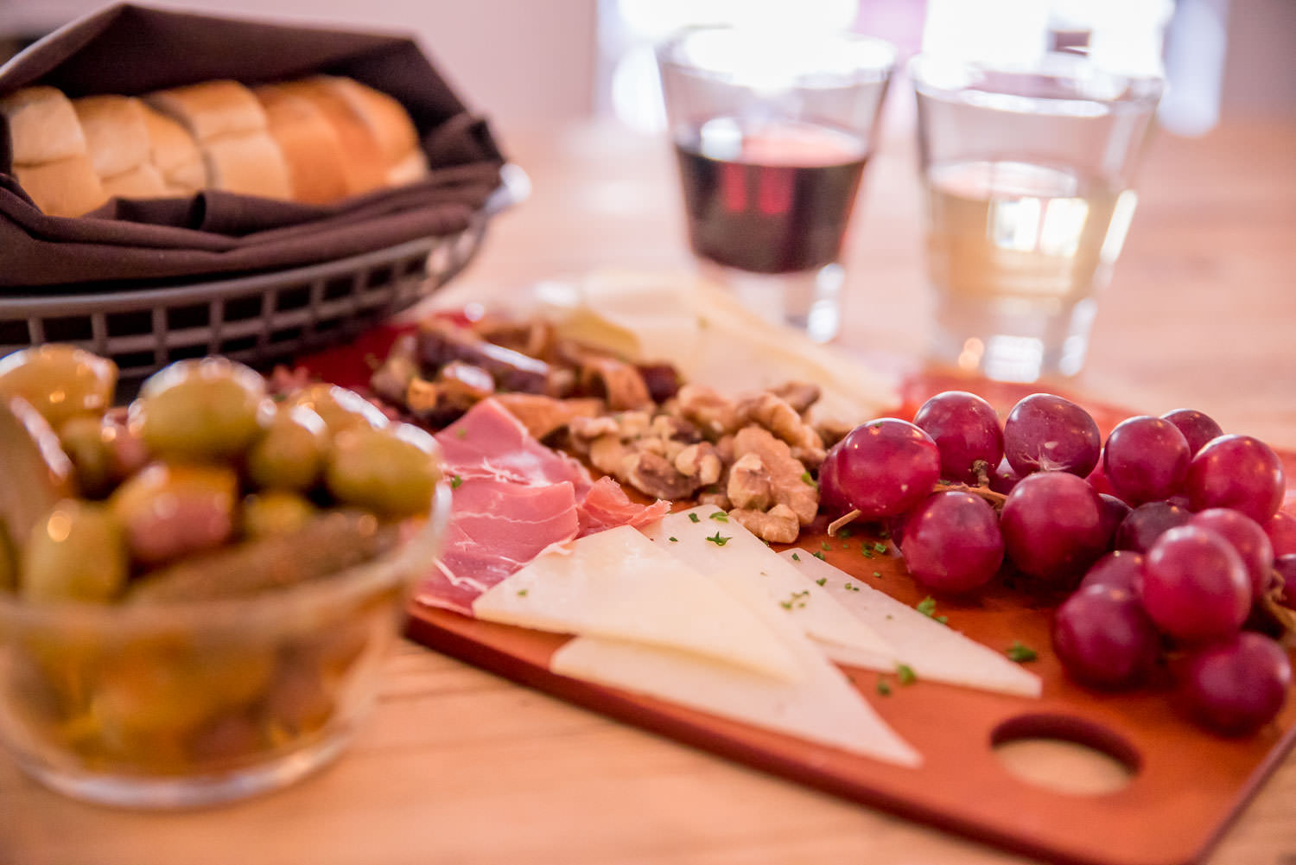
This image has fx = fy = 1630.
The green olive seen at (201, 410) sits 300 millimetres from the camera.
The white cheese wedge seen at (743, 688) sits 331 millimetres from the camera.
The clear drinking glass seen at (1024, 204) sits 501 millimetres from the camera.
